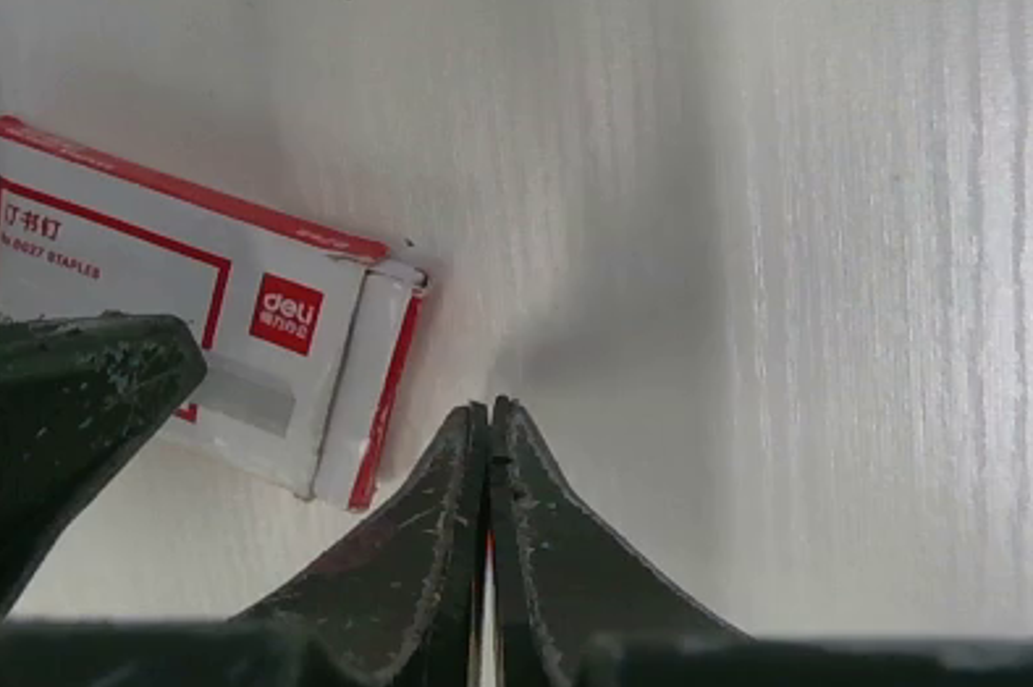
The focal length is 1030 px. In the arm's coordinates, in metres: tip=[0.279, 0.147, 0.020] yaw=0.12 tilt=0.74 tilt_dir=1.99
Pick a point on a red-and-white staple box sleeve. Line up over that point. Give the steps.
Red-and-white staple box sleeve: at (297, 310)
Going straight down, the gripper lands at: (504, 411)
Gap right in the picture ~ -0.029 m
Gap up in the picture ~ 0.016 m
Picture right, in the arm's axes = (cos(yaw), sin(yaw)) = (cos(0.12), sin(0.12)) = (0.993, 0.120)
Picture up, in the arm's axes = (-sin(yaw), cos(yaw)) = (-0.120, 0.993)
Move = gap right * picture right + gap up * picture up = -0.029 * (0.993, 0.120) + 0.016 * (-0.120, 0.993) = (-0.031, 0.012) m
Goal = tip + move = (0.279, 0.147) + (-0.031, 0.012) = (0.248, 0.159) m
Length of the move = sqrt((-0.031)**2 + 0.012**2) = 0.033 m
Lined up to begin with (within 0.02 m)? 0.033 >= 0.02, so no
